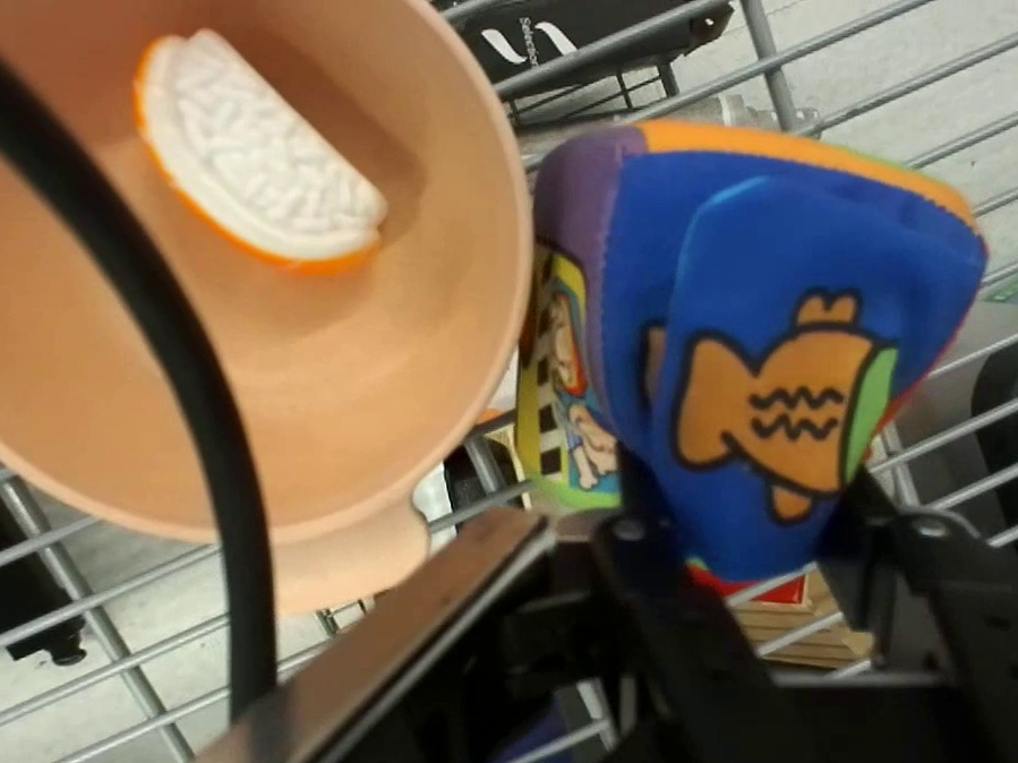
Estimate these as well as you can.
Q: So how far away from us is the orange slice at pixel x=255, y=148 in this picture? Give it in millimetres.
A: 176 millimeters, roughly.
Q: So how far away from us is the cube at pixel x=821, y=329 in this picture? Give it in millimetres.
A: 128 millimeters, roughly.
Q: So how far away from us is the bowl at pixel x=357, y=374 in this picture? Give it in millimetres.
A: 211 millimeters, roughly.
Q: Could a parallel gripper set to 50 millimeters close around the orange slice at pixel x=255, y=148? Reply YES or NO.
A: YES
